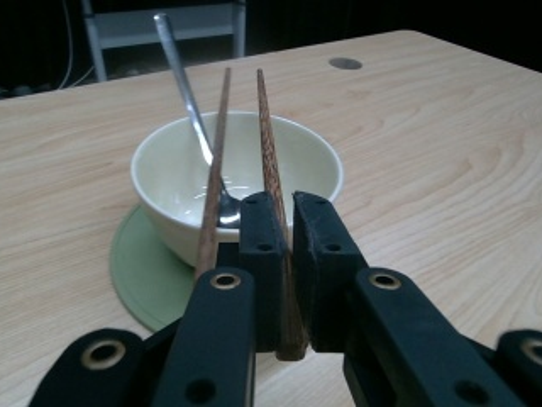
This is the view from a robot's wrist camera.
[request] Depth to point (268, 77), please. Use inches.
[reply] 19.3 in.
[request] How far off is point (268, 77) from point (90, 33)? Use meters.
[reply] 1.401 m.
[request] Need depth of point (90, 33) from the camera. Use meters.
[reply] 1.517 m.
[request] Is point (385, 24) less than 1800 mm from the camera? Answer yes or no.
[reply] Yes.
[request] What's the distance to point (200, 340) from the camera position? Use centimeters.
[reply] 5.7 cm.
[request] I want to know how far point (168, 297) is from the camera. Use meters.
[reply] 0.216 m.
